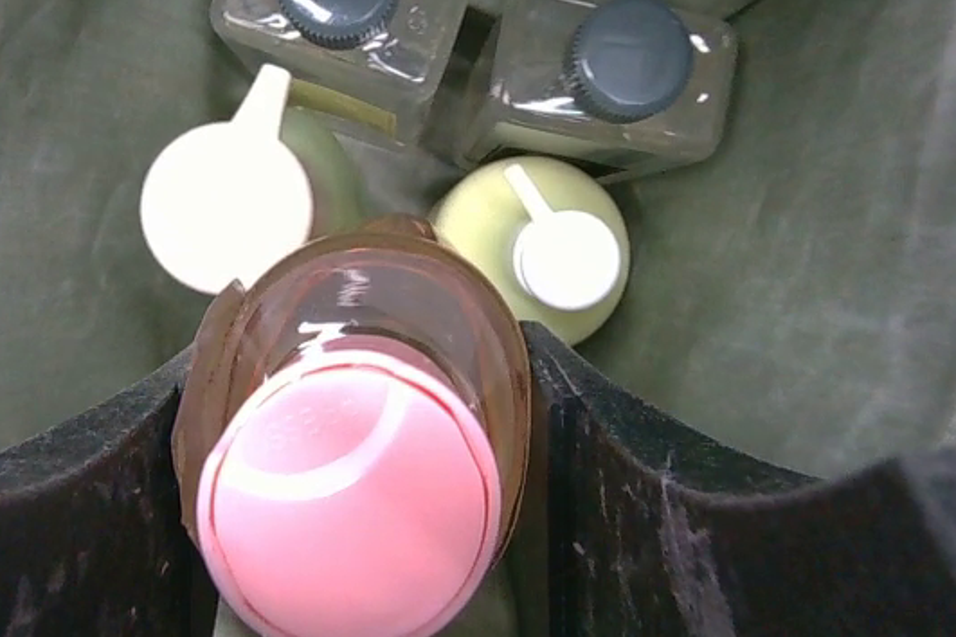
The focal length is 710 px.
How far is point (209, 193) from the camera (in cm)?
19.7
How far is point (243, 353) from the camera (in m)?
0.099
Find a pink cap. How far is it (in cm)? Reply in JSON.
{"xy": [350, 493], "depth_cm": 7.7}
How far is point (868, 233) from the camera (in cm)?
16.6
